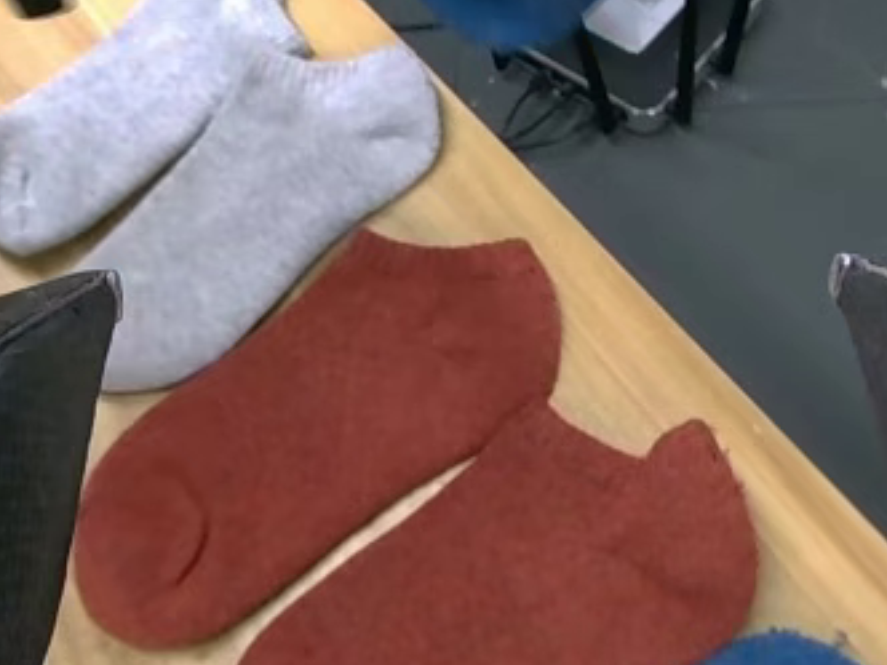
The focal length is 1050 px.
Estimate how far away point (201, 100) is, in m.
0.449
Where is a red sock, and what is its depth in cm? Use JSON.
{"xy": [410, 348], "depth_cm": 38.9}
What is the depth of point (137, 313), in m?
0.407
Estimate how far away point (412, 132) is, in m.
0.435
